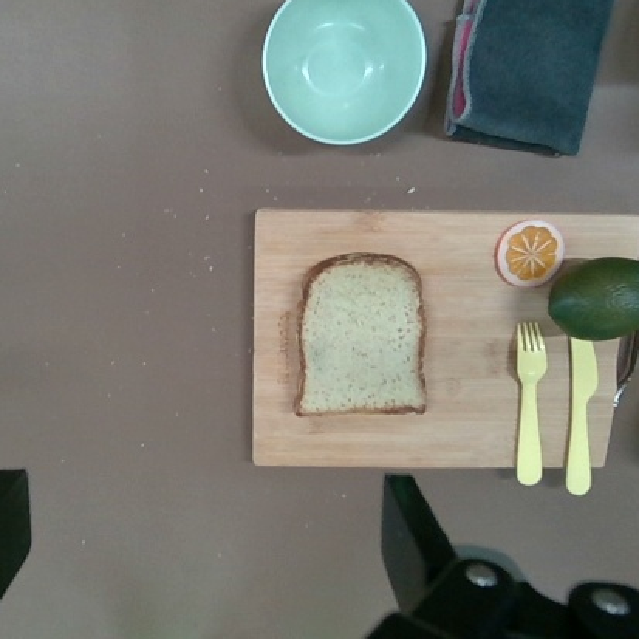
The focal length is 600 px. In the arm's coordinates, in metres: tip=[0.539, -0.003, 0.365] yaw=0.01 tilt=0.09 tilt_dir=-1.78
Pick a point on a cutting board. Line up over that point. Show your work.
Cutting board: pixel (466, 430)
Spot straight below the gripper: (242, 253)
Error right in the image ≈ 0.202 m
Error up in the image ≈ -0.166 m
Image right, in the arm's axes = (cos(yaw), sin(yaw)) = (cos(0.01), sin(0.01)) = (1.000, 0.010)
Image up, in the arm's axes = (-sin(yaw), cos(yaw)) = (-0.010, 1.000)
Move = error right · image right + error up · image up = 0.202 · (1.000, 0.010) + (-0.166) · (-0.010, 1.000) = (0.204, -0.164) m
New position = tip + move = (0.539, -0.003) + (0.204, -0.164) = (0.743, -0.167) m
Length of the move = √(0.204² + (-0.164)²) = 0.262 m
Lined up already (within 0.02 m)? 0.262 ≥ 0.02, so no
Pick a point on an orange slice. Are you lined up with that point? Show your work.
Orange slice: pixel (531, 245)
Spot straight below the gripper: (242, 253)
Error right in the image ≈ 0.243 m
Error up in the image ≈ 0.008 m
Image right, in the arm's axes = (cos(yaw), sin(yaw)) = (cos(0.01), sin(0.01)) = (1.000, 0.010)
Image up, in the arm's axes = (-sin(yaw), cos(yaw)) = (-0.010, 1.000)
Move = error right · image right + error up · image up = 0.243 · (1.000, 0.010) + 0.008 · (-0.010, 1.000) = (0.243, 0.010) m
New position = tip + move = (0.539, -0.003) + (0.243, 0.010) = (0.782, 0.007) m
Length of the move = √(0.243² + 0.010²) = 0.243 m
Lined up (within 0.02 m)? 0.243 ≥ 0.02, so no
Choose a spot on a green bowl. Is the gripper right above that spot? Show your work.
Green bowl: pixel (345, 42)
Spot straight below the gripper: (242, 253)
Error right in the image ≈ 0.084 m
Error up in the image ≈ 0.170 m
Image right, in the arm's axes = (cos(yaw), sin(yaw)) = (cos(0.01), sin(0.01)) = (1.000, 0.010)
Image up, in the arm's axes = (-sin(yaw), cos(yaw)) = (-0.010, 1.000)
Move = error right · image right + error up · image up = 0.084 · (1.000, 0.010) + 0.170 · (-0.010, 1.000) = (0.082, 0.171) m
New position = tip + move = (0.539, -0.003) + (0.082, 0.171) = (0.621, 0.168) m
Length of the move = √(0.082² + 0.171²) = 0.190 m
Lined up (within 0.02 m)? 0.190 ≥ 0.02, so no
